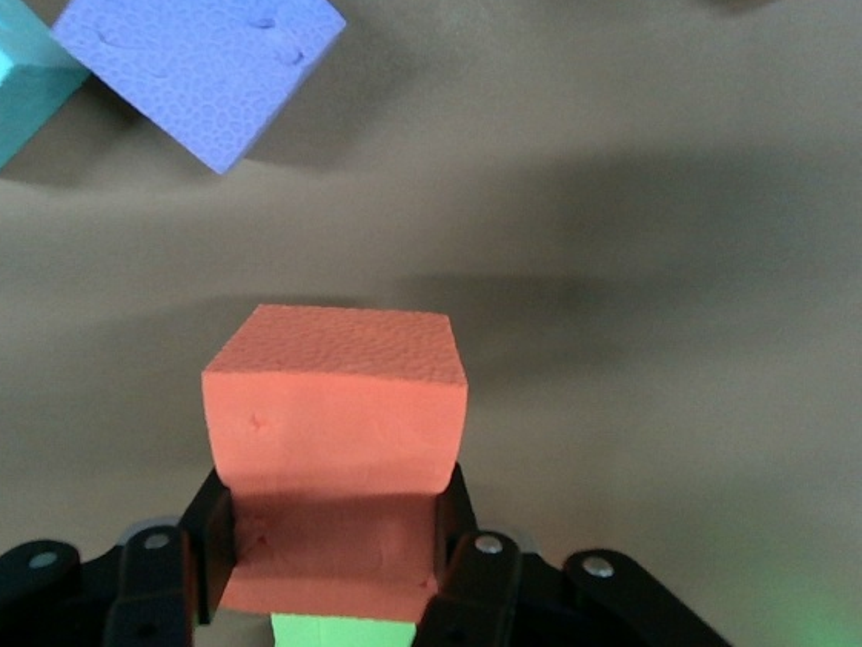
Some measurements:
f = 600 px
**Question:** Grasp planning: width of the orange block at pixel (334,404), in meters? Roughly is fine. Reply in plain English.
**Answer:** The estimated width of the orange block at pixel (334,404) is 0.05 m.

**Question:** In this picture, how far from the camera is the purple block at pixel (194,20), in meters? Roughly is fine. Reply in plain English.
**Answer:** Along the camera's viewing axis, the purple block at pixel (194,20) is 0.17 m out.

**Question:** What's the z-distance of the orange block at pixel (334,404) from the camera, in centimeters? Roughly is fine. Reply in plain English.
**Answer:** Measured from the camera, the orange block at pixel (334,404) is 13 cm away.

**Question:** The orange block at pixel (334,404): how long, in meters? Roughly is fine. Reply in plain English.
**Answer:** The physical length of the orange block at pixel (334,404) comes to roughly 0.08 m.

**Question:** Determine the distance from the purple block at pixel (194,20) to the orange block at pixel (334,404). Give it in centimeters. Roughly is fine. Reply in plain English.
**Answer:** The purple block at pixel (194,20) and the orange block at pixel (334,404) sit about 12 cm from each other.

